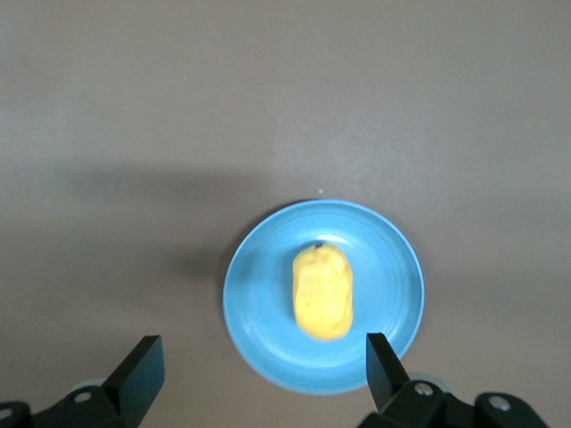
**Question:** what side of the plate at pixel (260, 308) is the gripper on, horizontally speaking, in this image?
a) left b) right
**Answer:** b)

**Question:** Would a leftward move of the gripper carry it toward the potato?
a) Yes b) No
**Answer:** b)

